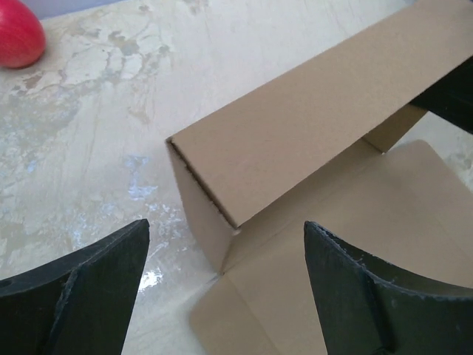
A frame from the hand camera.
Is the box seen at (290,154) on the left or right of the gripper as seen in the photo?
right
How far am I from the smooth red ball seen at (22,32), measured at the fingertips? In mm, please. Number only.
352
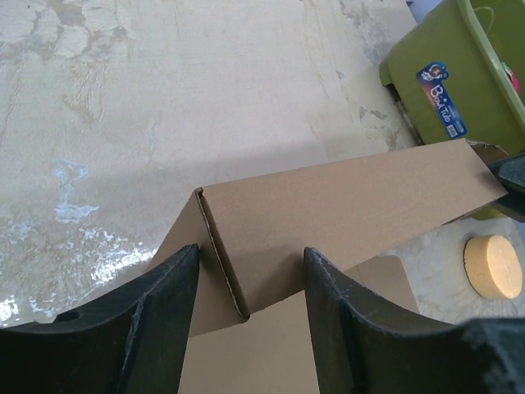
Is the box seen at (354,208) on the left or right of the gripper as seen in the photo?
right
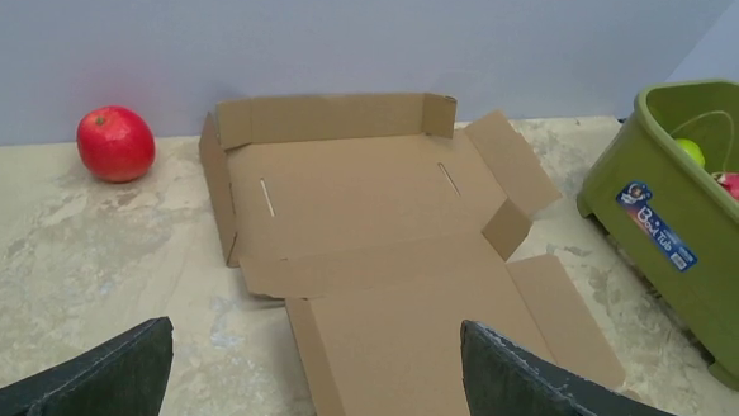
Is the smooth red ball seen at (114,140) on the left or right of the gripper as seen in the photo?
left
